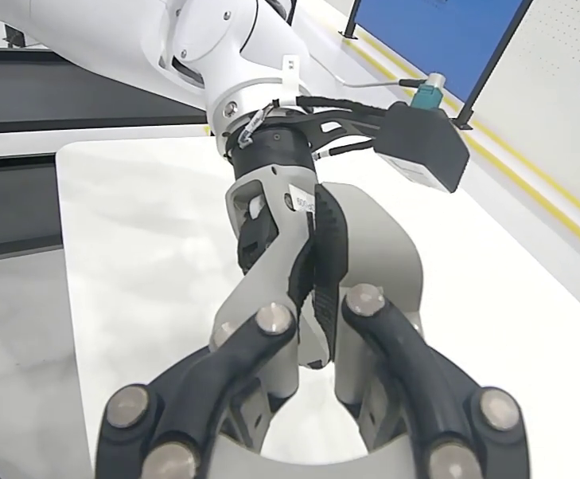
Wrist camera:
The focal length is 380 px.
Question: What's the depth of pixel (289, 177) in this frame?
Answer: 23.9 cm

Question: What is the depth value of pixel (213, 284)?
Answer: 39.1 cm

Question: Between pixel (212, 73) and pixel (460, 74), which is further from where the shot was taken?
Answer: pixel (460, 74)

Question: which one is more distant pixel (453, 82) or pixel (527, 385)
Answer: pixel (453, 82)

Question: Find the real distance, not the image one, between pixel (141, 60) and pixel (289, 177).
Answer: 14.3 cm

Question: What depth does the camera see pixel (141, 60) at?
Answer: 27.3 cm

